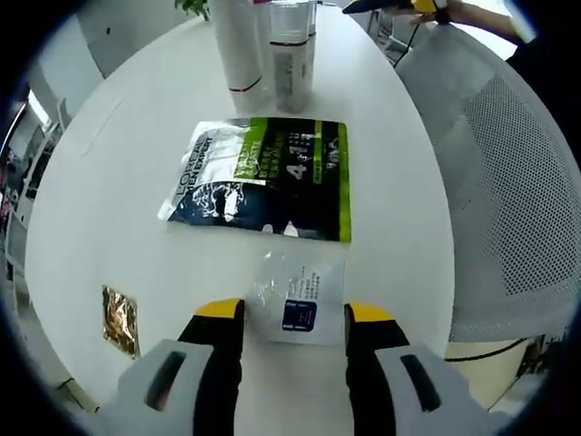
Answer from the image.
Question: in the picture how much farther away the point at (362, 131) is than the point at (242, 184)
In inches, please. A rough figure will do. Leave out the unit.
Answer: 1

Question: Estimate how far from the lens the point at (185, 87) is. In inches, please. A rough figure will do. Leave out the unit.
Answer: 9

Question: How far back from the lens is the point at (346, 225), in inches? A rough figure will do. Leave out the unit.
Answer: 6

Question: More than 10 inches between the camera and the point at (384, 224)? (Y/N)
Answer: N

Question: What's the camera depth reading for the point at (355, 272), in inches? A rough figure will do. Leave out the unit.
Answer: 5

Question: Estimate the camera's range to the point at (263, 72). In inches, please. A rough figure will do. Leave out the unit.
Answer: 6

